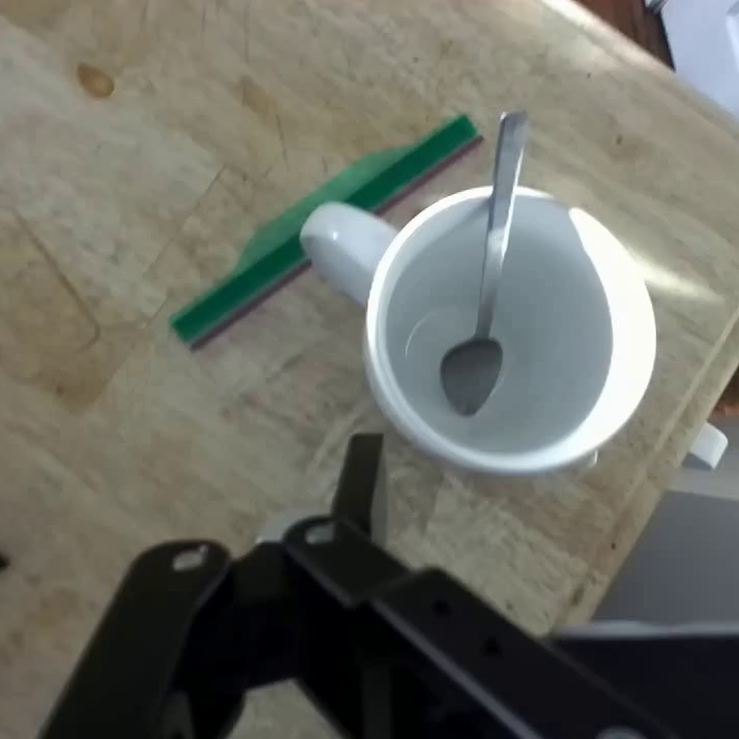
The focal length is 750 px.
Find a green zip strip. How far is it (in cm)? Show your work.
Location: (377, 178)
Edges: (173, 329), (460, 115)
Apparent size = sqrt((460 - 173)^2 + (329 - 115)^2) = 358 px
Physical size: about 16.3 cm
Depth = focal length * physical size / apparent size = 750 * 16.3 / 358 = 34.1 cm
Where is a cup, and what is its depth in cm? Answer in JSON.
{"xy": [574, 314], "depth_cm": 28.8}
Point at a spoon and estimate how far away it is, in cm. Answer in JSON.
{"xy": [473, 360], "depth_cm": 34.2}
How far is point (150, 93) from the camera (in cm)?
33.2
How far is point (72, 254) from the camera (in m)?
0.321
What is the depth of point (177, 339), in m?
0.325
